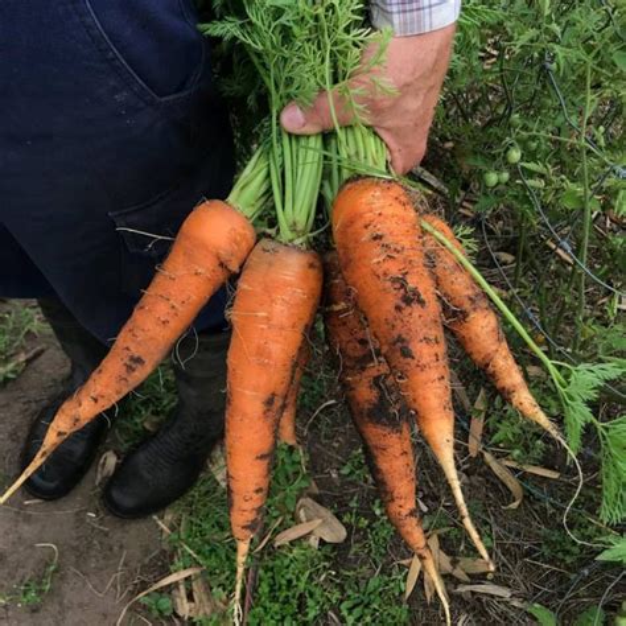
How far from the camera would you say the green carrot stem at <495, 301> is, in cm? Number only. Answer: 83.5
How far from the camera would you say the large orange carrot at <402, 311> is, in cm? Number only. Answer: 84.8
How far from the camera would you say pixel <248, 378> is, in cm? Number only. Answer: 90.3
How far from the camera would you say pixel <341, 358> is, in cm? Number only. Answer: 93.7
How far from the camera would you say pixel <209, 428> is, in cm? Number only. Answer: 121.5
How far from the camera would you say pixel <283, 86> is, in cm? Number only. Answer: 82.2
